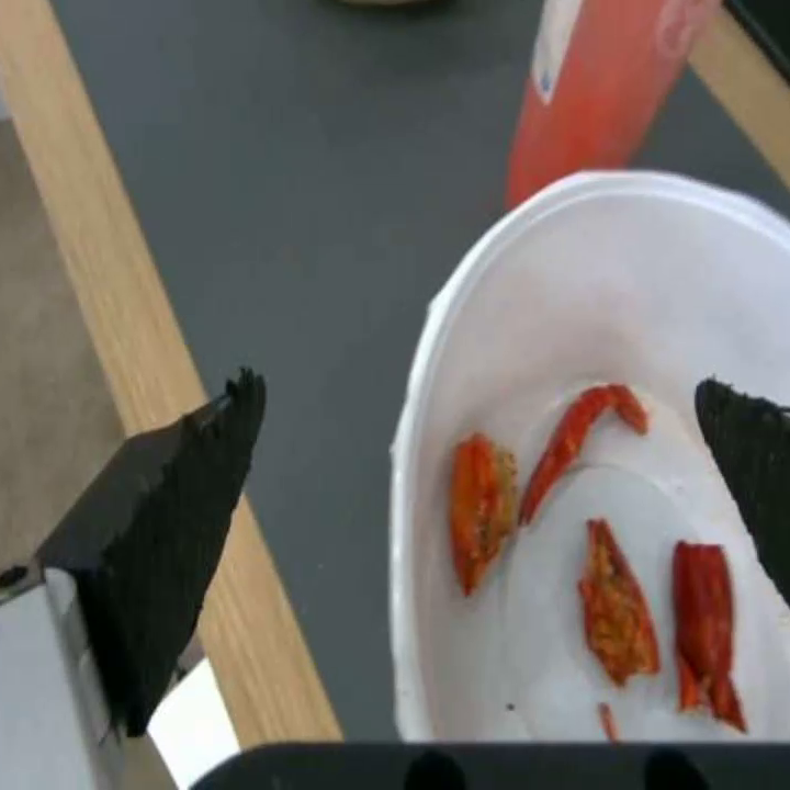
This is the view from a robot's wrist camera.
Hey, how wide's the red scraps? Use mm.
27 mm.

